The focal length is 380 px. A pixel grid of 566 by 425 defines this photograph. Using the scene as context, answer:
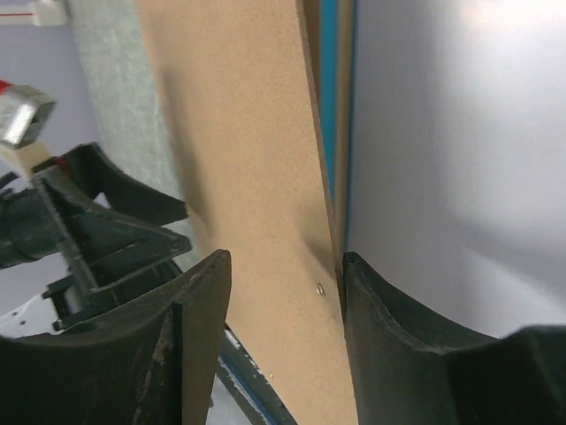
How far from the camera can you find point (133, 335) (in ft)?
0.225

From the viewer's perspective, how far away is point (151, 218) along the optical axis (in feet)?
1.344

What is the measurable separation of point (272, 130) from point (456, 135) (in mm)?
74

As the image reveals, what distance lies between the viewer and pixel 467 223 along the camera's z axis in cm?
15.1

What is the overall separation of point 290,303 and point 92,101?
2.062 feet

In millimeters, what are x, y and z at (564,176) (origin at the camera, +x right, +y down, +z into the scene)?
(90, -11, 117)

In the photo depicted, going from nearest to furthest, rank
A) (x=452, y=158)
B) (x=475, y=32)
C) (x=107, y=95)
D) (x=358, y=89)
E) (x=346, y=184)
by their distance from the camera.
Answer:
(x=475, y=32)
(x=452, y=158)
(x=358, y=89)
(x=346, y=184)
(x=107, y=95)

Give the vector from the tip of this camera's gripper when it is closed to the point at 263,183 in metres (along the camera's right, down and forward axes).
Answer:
(-0.011, -0.032, 0.043)

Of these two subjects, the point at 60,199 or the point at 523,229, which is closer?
the point at 523,229

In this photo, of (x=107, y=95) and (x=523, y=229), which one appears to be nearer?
(x=523, y=229)

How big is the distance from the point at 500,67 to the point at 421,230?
0.245ft

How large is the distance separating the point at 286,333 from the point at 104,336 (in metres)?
0.177

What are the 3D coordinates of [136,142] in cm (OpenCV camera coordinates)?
(-19.5, -9.4, 52.1)

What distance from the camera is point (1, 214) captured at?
1.055ft

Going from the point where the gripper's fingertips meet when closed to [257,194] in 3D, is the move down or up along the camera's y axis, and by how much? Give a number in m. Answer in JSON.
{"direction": "up", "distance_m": 0.028}

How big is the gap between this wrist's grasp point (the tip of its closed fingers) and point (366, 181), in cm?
6.7

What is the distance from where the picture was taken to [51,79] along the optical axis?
0.666m

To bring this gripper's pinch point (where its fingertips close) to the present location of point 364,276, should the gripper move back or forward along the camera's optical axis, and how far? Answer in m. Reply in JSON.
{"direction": "back", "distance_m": 0.038}

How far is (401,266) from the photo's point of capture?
18.9 cm

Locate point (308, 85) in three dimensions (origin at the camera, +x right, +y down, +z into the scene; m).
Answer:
(0.009, -0.043, 0.128)

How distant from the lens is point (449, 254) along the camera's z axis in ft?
0.533

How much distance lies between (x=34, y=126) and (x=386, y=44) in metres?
0.278

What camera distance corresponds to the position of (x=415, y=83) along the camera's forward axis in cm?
15.1

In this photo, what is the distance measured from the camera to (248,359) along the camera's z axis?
1.374 ft

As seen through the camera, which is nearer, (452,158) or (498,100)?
(498,100)

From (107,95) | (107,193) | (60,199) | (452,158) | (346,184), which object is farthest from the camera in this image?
(107,95)

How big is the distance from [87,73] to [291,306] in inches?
24.12
